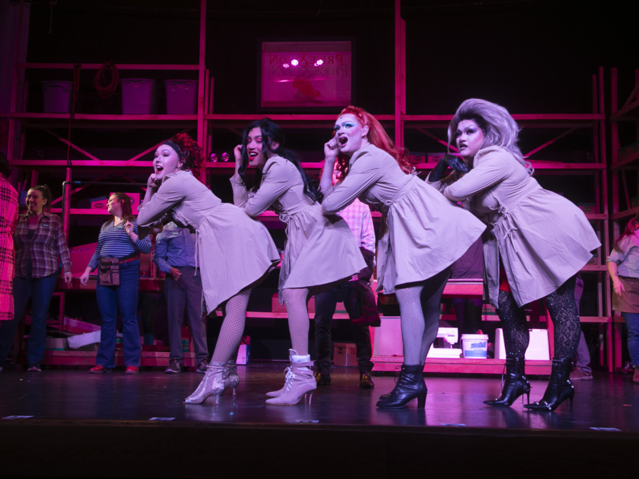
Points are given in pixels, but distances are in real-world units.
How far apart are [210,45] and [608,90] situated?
13.9 ft

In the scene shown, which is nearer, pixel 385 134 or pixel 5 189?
pixel 385 134

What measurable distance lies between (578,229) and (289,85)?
453cm

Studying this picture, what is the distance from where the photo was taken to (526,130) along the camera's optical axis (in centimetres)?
631

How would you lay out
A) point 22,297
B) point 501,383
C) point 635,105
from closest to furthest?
1. point 501,383
2. point 22,297
3. point 635,105

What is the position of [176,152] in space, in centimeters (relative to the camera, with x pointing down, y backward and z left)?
(-40, -277, 66)

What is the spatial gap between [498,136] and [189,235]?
115 inches

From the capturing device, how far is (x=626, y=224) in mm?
6145

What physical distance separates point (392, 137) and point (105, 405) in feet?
15.3

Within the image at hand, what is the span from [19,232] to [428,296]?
3.48 metres

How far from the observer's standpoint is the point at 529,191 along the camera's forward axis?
8.02 feet

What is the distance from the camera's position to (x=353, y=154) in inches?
102

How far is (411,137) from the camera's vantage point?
6.62m

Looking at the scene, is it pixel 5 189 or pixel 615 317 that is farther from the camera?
pixel 615 317

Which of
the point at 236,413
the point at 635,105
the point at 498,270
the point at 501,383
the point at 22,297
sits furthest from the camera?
the point at 635,105

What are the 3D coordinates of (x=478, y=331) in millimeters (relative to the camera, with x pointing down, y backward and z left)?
(807, -5320, -1398)

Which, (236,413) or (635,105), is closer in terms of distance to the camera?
(236,413)

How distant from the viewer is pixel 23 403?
92.0 inches

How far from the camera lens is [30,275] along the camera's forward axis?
456 cm

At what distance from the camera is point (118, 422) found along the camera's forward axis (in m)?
1.80

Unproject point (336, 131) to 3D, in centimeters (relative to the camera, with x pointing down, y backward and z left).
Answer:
(-47, -264, -7)

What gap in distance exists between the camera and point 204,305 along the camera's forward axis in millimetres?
2749

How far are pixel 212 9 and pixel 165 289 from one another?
343 centimetres
